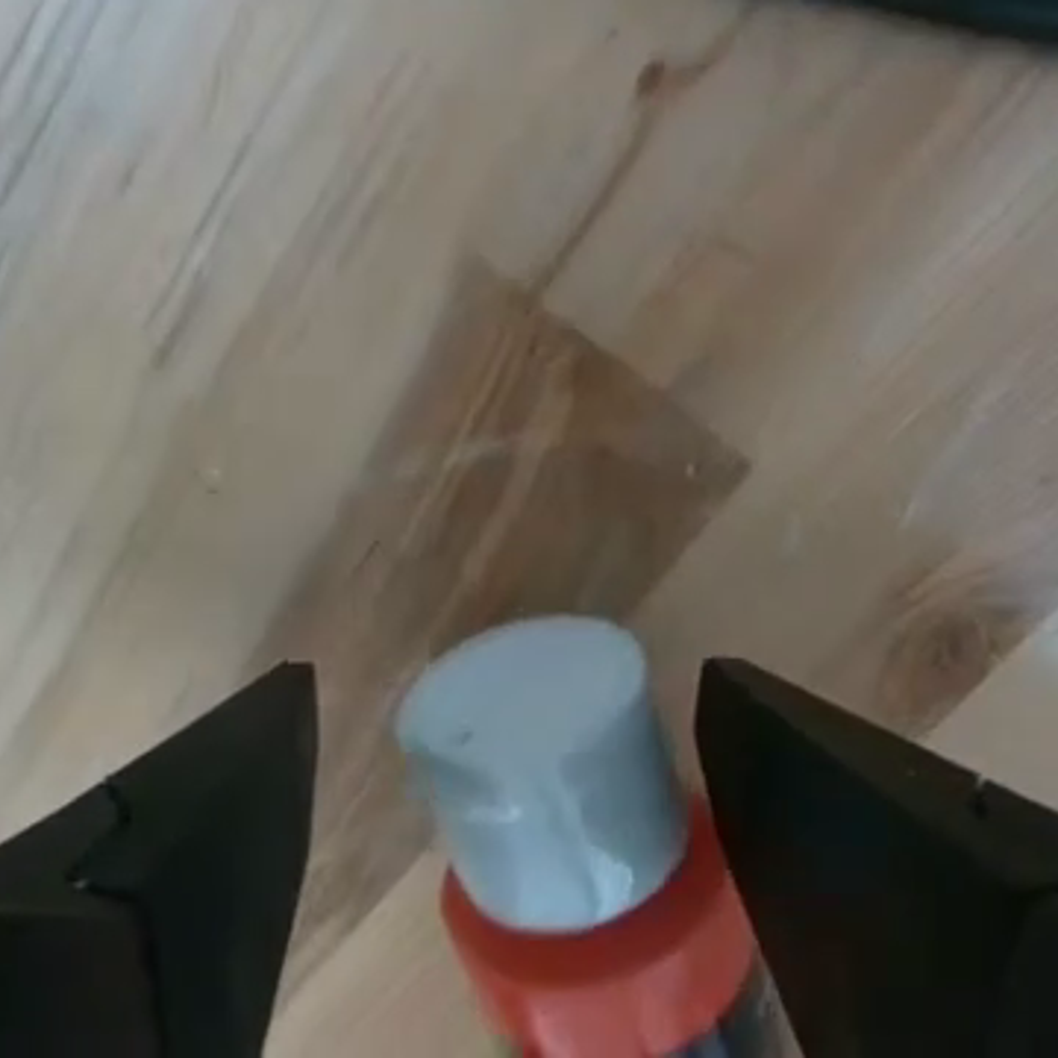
will need to grip the white cap located at (530, 736), how wide is it
(in cm) Just the number. 2.4
What distance separates the white cap located at (530, 736) from the camera in cm? Just the number. 9.4
